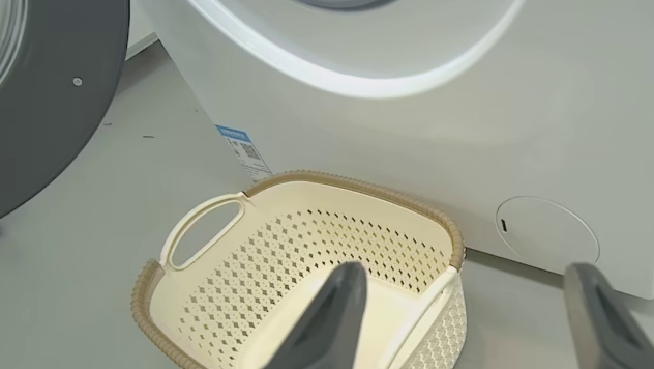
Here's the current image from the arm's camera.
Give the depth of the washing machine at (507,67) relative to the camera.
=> 0.394 m.
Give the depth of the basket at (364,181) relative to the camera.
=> 0.557 m.
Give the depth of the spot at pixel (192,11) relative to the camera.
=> 0.609 m.
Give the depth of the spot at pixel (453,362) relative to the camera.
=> 0.462 m.
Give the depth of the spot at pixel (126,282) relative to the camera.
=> 0.790 m.
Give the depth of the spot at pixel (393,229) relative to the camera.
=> 0.542 m.
